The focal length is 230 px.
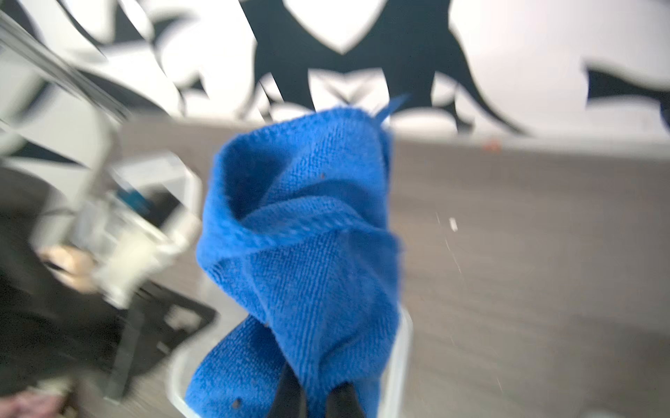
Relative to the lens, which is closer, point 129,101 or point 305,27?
point 305,27

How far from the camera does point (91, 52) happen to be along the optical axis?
432 mm

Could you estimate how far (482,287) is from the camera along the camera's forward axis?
0.27 metres

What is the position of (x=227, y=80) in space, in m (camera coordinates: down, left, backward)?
(-0.215, 0.172, -0.416)

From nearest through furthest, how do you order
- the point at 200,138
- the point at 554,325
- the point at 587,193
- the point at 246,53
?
the point at 554,325 < the point at 587,193 < the point at 246,53 < the point at 200,138

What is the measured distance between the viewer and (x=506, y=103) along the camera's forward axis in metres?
0.30

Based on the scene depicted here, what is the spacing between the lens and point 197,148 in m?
0.47

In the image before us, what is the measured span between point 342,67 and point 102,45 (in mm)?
430

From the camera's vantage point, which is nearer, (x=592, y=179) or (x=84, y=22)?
(x=592, y=179)

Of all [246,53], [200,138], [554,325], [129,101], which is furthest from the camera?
[129,101]

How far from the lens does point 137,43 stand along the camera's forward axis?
0.39m

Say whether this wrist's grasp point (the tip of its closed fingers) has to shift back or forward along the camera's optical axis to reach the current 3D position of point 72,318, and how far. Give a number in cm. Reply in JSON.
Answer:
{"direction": "forward", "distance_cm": 6.0}

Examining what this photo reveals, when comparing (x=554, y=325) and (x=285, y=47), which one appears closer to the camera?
(x=554, y=325)

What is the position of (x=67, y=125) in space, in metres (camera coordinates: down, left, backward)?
(-0.180, 0.577, -0.527)

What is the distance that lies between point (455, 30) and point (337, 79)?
6.11 inches

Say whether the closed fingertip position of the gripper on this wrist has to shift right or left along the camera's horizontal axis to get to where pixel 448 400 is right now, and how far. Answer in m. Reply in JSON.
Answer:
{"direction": "right", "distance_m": 0.129}

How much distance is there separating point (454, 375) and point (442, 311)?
0.06 metres

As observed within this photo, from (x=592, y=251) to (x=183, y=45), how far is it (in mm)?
596

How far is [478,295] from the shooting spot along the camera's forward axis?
0.873 ft

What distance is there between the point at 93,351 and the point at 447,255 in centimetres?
33.5

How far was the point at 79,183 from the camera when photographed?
549mm

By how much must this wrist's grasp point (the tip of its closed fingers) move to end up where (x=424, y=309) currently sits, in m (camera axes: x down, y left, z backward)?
(0.057, -0.117, -0.181)

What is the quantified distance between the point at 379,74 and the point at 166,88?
430 millimetres

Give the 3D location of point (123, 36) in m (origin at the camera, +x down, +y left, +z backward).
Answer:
(-0.266, 0.327, -0.381)

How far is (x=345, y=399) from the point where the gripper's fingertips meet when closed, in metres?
0.04

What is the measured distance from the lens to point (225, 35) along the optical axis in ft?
1.09

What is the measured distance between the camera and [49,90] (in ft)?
1.61
